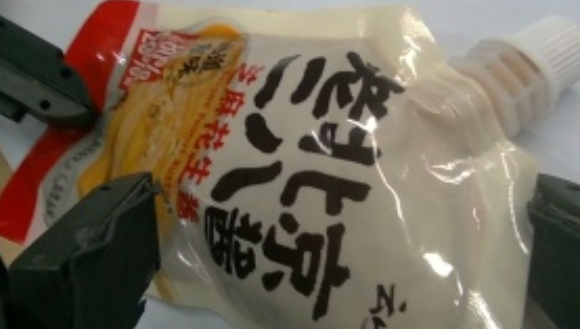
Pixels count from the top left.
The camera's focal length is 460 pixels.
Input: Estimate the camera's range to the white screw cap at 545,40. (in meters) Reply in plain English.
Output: It's roughly 0.106 m from the lens.
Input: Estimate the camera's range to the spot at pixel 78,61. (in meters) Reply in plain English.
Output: It's roughly 0.164 m from the lens.
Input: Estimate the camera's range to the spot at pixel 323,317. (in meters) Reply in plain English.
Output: It's roughly 0.098 m from the lens.
